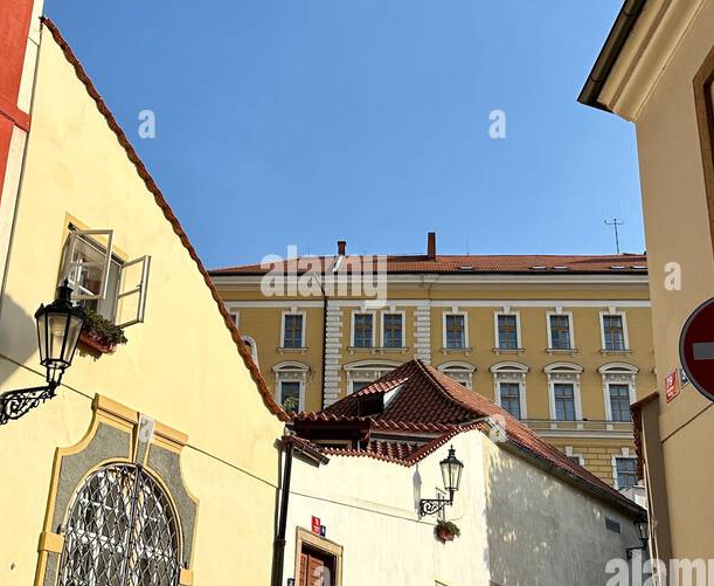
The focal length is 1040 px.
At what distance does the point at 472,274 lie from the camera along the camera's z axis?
4820cm

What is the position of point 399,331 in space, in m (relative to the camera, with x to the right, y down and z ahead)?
(1.91, 1.80, 47.93)

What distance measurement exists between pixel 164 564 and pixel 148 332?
9.62ft

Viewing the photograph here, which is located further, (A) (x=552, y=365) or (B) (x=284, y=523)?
(A) (x=552, y=365)

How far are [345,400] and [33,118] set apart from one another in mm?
18556

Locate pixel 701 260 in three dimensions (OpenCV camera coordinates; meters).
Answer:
(3.19, -0.30, 9.80)

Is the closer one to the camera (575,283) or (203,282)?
(203,282)

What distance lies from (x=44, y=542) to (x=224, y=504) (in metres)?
3.88

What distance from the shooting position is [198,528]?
1360 cm

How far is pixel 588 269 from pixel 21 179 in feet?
129

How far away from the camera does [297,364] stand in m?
47.2

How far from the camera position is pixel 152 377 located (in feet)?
43.3

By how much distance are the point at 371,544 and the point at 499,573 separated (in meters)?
6.78

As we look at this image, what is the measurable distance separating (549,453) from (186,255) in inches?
909

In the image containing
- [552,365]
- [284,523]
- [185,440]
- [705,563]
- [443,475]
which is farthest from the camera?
[552,365]

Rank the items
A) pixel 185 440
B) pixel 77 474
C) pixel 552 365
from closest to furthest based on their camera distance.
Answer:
pixel 77 474
pixel 185 440
pixel 552 365

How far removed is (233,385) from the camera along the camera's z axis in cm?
1519

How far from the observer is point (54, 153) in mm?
12104

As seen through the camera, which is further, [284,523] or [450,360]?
[450,360]

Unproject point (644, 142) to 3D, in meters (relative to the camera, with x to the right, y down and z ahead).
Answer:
(3.18, -1.66, 11.75)

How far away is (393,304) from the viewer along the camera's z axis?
48.5 m

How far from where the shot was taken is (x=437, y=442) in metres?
22.2

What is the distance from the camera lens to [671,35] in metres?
10.9
